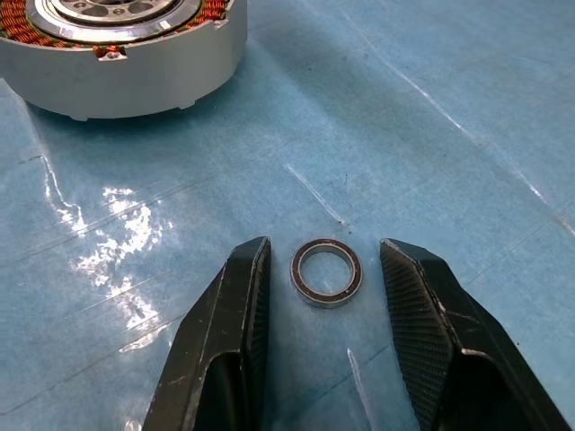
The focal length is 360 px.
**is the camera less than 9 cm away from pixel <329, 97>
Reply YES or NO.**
NO.

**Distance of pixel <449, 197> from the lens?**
12.6 cm.

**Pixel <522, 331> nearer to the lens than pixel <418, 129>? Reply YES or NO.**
YES.

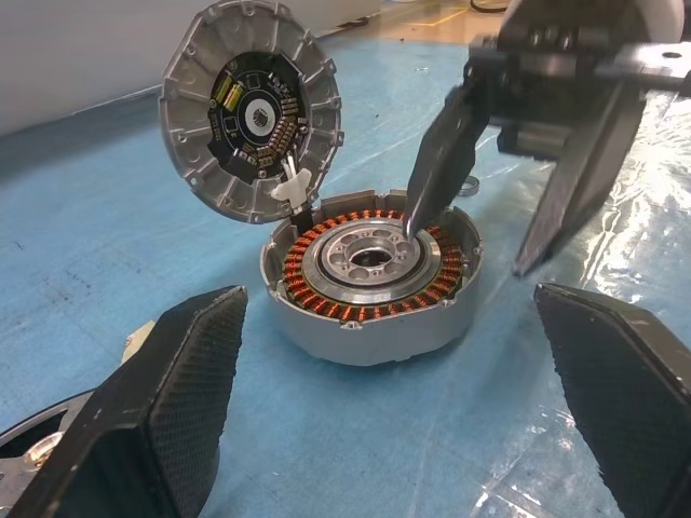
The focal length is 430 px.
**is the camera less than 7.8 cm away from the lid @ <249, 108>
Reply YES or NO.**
NO.

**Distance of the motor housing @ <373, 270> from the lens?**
17.3 cm.

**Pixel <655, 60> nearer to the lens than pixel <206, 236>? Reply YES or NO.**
YES.

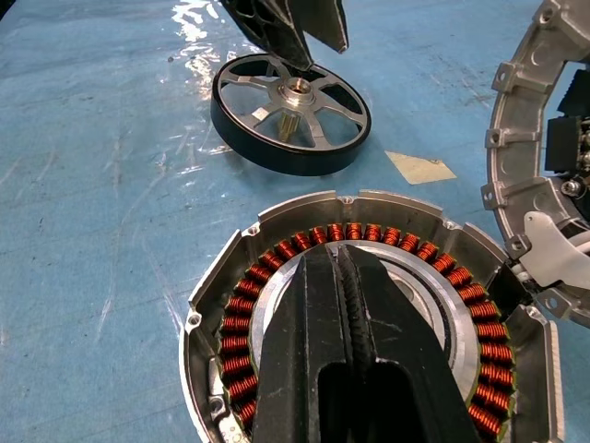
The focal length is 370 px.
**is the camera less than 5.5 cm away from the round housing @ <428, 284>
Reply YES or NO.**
NO.

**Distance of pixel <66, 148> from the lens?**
21.7 cm.

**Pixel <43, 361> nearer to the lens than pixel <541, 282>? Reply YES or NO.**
NO.

